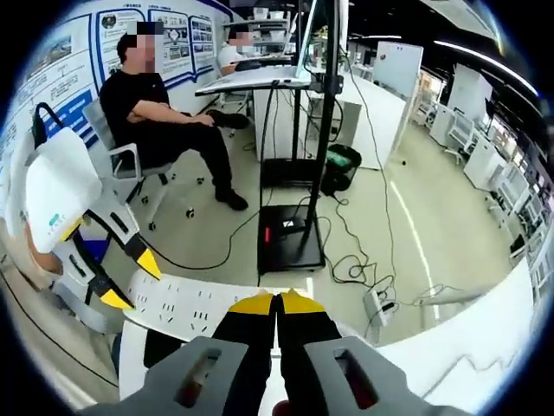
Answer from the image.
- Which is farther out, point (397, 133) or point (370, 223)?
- point (397, 133)
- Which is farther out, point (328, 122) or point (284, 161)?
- point (284, 161)
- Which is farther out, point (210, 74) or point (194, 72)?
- point (210, 74)
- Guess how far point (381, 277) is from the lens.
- 3.0 ft
